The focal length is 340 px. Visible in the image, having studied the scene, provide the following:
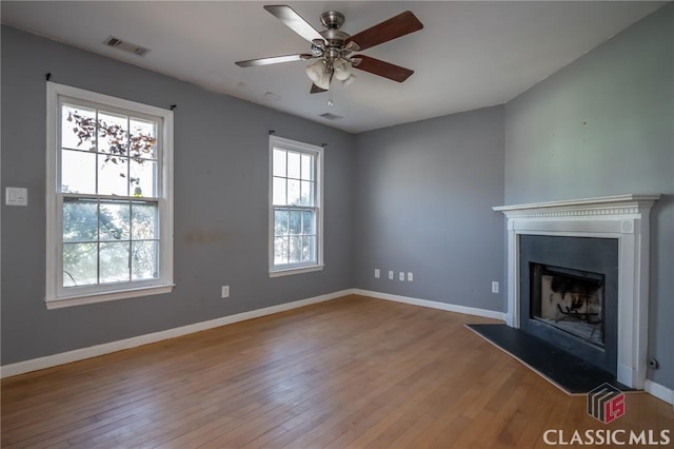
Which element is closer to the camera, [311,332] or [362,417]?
[362,417]

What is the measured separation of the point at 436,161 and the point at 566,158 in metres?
1.72

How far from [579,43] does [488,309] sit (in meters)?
2.91

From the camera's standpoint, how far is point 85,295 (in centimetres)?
283

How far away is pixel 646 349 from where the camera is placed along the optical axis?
234 cm

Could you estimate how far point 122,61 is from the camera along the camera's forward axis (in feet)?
9.90

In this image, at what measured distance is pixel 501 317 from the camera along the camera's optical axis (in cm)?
407

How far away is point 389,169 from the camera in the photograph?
5.14m

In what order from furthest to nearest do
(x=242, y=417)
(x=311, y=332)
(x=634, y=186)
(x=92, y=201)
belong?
(x=311, y=332) > (x=92, y=201) > (x=634, y=186) > (x=242, y=417)

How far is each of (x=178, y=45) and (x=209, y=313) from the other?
2.60 meters

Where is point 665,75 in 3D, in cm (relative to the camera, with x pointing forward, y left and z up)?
(226, -220, 100)

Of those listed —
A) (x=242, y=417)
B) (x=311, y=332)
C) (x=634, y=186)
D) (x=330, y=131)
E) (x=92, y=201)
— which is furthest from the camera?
(x=330, y=131)

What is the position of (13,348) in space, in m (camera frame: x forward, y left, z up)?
(2.51, 2.41, -0.92)

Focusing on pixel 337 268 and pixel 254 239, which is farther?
pixel 337 268

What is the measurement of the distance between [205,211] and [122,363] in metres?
1.59

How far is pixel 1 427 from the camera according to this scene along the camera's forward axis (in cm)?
190

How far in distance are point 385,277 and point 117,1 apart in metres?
4.33

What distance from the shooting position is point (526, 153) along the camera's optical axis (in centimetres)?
369

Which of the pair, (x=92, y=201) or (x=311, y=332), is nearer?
(x=92, y=201)

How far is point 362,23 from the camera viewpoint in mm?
2398

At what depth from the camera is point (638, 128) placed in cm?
244

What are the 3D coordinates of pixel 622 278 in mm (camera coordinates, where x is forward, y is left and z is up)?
(2475, -2097, -398)

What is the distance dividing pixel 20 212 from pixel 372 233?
4070 mm
